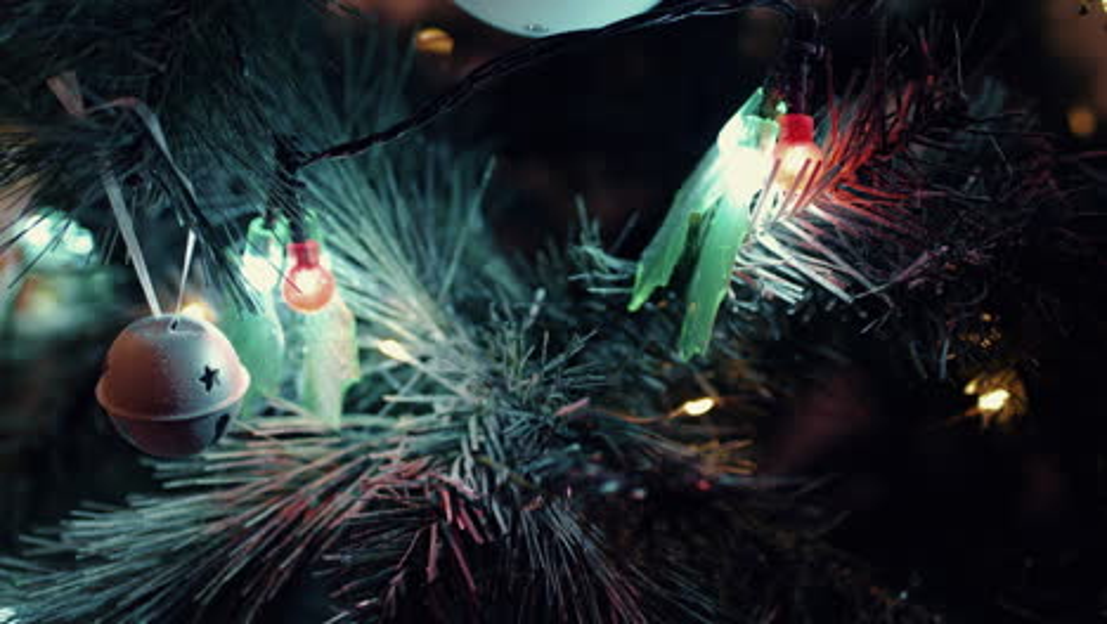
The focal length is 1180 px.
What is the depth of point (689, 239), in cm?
32.6
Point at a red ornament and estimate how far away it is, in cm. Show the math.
Position in the image: (795, 152)
Edges: (798, 114), (798, 190)
Apparent size = 190 - 114 = 76 px
True size ≈ 1.9 cm
Depth = focal length * true size / apparent size = 1180 * 1.9 / 76 = 29.5 cm
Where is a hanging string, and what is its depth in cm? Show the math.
Position in the image: (114, 190)
Edges: (72, 72), (178, 313)
Apparent size = sqrt((178 - 72)^2 + (313 - 72)^2) = 263 px
True size ≈ 6.0 cm
Depth = focal length * true size / apparent size = 1180 * 6.0 / 263 = 26.9 cm
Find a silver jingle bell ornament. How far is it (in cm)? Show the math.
Position in the image: (171, 384)
Edges: (98, 391), (249, 379)
Apparent size = sqrt((249 - 98)^2 + (391 - 379)^2) = 151 px
True size ≈ 3.8 cm
Depth = focal length * true size / apparent size = 1180 * 3.8 / 151 = 29.7 cm
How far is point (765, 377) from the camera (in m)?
0.38
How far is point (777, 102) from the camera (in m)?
0.30
